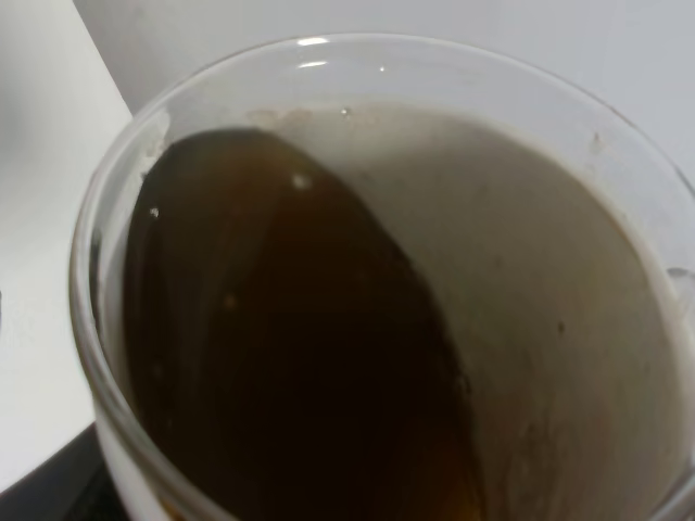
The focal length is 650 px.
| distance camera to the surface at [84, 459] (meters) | 0.096 |
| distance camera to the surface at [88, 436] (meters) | 0.098 |
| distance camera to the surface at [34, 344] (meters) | 0.237 |
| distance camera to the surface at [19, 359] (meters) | 0.231 |
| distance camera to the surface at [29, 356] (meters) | 0.235 |
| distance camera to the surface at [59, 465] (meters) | 0.091 |
